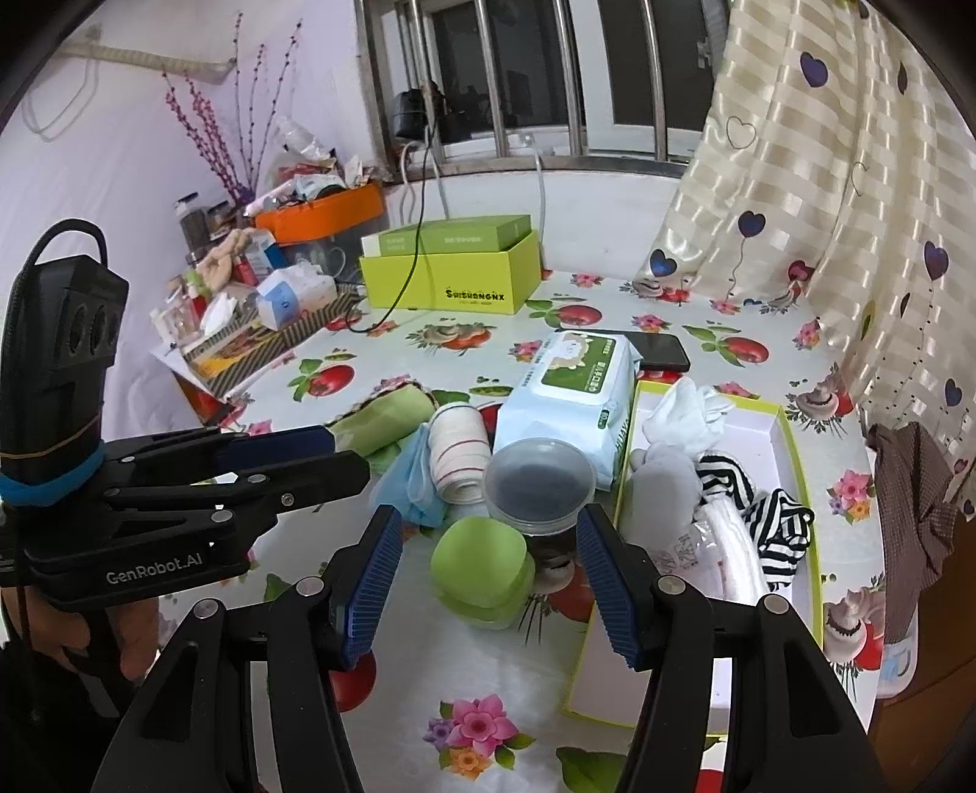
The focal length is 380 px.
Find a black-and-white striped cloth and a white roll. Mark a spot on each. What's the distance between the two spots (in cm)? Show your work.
Black-and-white striped cloth: pixel (778, 521), depth: about 19.0 cm
White roll: pixel (459, 436), depth: about 27.3 cm
Difference across the image: about 22.4 cm
Depth difference = 27.3 - 19.0 = 8.3 cm
Straight-line distance = sqrt(difference across the image^2 + depth difference^2) = sqrt(22.4^2 + 8.3^2) = 23.9 cm
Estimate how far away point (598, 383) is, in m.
0.280
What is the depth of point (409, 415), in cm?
34.1
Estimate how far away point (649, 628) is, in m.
0.066
